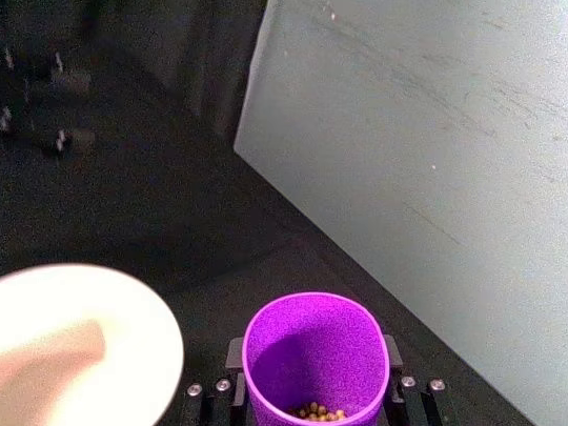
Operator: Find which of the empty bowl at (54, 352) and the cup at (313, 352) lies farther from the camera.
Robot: The empty bowl.
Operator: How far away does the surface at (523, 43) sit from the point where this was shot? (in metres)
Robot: 0.588 m.
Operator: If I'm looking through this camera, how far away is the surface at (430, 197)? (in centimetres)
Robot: 74.3 cm.
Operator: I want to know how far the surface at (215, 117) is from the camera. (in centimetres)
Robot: 98.5 cm.
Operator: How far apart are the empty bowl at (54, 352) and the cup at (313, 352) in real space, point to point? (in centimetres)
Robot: 22.2 cm.
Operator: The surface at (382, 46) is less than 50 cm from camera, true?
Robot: No.
